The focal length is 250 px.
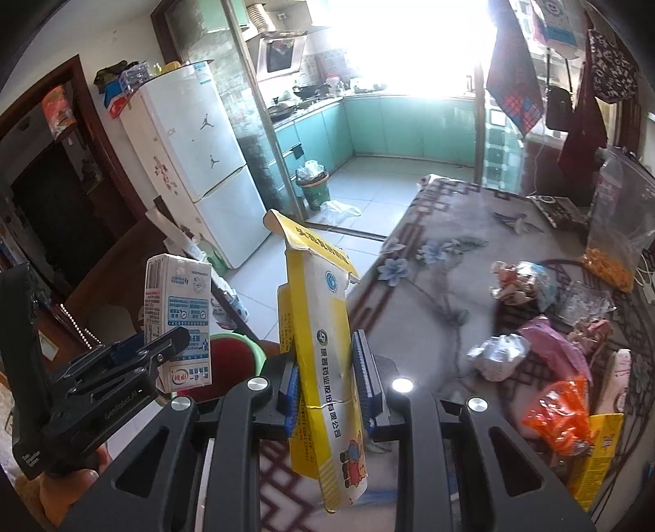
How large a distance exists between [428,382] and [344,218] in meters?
1.684

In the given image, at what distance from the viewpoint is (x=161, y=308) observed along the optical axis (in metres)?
0.162

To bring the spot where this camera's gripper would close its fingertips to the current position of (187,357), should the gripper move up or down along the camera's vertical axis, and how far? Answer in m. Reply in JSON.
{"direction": "down", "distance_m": 0.032}

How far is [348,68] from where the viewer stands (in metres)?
2.333

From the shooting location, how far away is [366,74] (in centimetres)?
229.9

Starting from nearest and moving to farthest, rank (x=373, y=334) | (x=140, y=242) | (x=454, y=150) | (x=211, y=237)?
(x=373, y=334) < (x=140, y=242) < (x=211, y=237) < (x=454, y=150)

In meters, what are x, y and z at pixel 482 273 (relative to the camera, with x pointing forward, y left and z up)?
(0.382, -0.269, 0.003)

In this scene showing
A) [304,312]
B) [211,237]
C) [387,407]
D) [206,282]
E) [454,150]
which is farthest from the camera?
[454,150]

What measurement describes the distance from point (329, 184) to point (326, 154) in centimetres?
33.6

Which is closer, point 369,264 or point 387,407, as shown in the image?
point 387,407

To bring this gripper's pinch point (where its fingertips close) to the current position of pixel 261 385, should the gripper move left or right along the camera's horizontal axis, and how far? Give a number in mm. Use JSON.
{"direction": "left", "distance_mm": 23}

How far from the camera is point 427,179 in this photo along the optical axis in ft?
2.055

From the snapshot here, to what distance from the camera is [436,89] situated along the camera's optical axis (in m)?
1.844

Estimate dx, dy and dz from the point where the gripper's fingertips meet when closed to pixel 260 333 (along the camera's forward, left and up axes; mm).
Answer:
(1195, 372, -287)

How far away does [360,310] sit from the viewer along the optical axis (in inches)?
15.53

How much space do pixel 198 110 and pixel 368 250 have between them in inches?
54.77

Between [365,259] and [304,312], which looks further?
[365,259]

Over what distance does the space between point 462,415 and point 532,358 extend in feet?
1.074

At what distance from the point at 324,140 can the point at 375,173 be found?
601mm

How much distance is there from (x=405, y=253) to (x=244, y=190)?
1485 millimetres

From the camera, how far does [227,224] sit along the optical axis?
1595mm

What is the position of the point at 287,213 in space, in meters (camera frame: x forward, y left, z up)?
(1.966, 0.329, 0.490)

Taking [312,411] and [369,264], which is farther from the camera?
[369,264]

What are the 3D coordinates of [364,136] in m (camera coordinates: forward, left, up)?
(2.504, -0.412, 1.546)

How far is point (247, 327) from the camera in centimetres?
76.2

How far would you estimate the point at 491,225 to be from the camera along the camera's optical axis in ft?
1.490

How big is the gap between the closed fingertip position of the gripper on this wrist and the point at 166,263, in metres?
0.140
